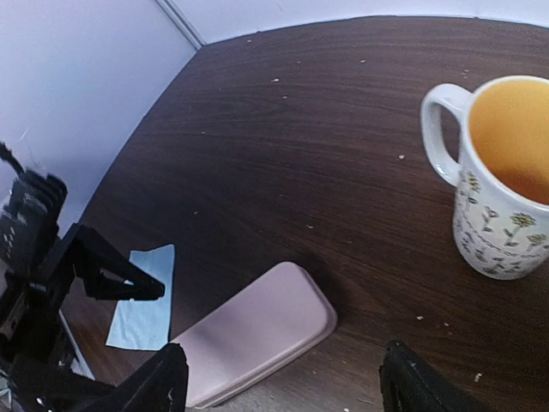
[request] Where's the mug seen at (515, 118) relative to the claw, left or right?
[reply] Right, I think.
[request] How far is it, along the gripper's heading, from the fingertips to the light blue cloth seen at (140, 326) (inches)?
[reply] About 6.3 in along the axis.
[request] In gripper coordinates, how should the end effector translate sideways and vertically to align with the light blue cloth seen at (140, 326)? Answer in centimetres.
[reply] Shift 17.3 cm to the left and 17.6 cm down.
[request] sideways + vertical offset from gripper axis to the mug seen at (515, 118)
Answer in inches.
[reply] In the gripper's own frame, pointing the fingers straight at the mug seen at (515, 118) calls for a shift of 5.6 in to the right and 3.2 in up.
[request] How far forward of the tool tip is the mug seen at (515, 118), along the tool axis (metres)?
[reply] About 0.078 m, forward only.
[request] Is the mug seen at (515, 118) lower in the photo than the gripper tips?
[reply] No.
